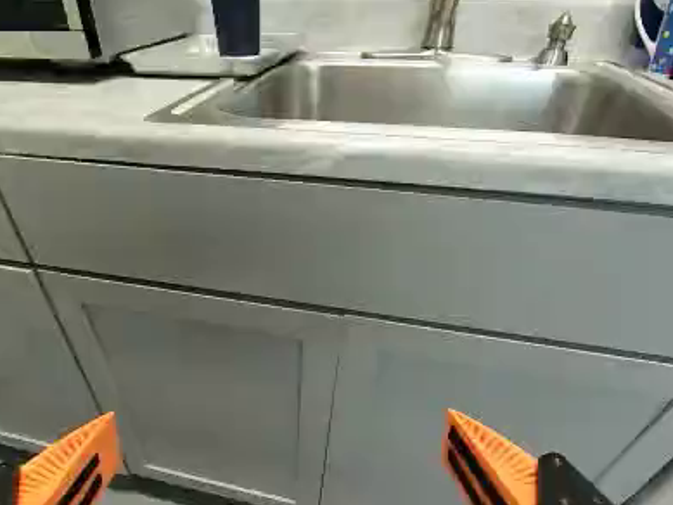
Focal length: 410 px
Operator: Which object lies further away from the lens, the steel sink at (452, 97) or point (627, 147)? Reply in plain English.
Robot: Ranking the steel sink at (452, 97) and point (627, 147) by depth, the farther comes out as the steel sink at (452, 97).
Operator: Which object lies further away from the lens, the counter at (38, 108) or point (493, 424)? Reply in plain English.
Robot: Ranking the counter at (38, 108) and point (493, 424) by depth, the farther comes out as point (493, 424).
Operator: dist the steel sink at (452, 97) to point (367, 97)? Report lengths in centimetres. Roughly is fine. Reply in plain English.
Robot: Point (367, 97) lies at a distance from the steel sink at (452, 97) of about 15 centimetres.
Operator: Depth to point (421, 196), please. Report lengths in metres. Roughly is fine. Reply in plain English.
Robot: The distance between the lens and point (421, 196) is 0.43 metres.
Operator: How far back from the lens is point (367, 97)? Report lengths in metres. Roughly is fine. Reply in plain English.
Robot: The z-distance from the camera to point (367, 97) is 0.85 metres.
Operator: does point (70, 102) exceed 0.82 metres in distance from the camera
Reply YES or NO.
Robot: NO
